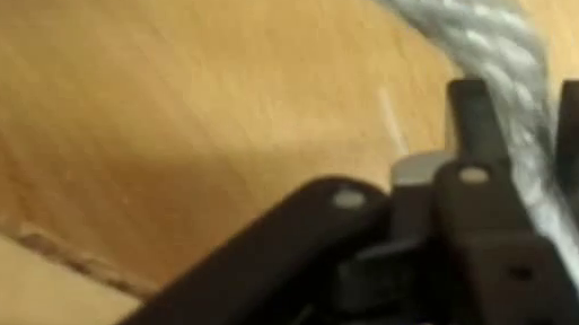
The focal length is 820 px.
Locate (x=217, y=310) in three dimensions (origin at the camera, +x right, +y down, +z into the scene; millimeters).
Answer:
(-8, 18, 102)

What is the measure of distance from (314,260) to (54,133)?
102mm

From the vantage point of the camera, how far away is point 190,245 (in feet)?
0.696

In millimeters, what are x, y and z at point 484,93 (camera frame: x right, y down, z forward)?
(38, -13, 156)

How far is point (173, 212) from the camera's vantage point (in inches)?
8.19

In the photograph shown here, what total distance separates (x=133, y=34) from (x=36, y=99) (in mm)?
25

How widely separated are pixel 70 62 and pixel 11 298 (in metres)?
0.063

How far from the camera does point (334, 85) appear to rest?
20.8 centimetres

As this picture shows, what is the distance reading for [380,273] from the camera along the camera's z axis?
0.121m

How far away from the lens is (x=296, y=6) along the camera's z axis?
19.9 cm

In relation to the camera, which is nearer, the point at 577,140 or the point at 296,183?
the point at 577,140

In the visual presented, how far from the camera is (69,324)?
150 mm

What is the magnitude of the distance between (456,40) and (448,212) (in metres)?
0.051

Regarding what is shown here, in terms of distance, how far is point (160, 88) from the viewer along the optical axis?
19.7cm

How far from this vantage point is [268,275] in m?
0.108

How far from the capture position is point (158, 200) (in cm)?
20.6

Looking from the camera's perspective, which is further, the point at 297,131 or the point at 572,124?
the point at 297,131

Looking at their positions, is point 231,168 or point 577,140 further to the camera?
point 231,168

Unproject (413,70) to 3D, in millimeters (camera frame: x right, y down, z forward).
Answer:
(32, -24, 212)

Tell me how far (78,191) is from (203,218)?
30 millimetres
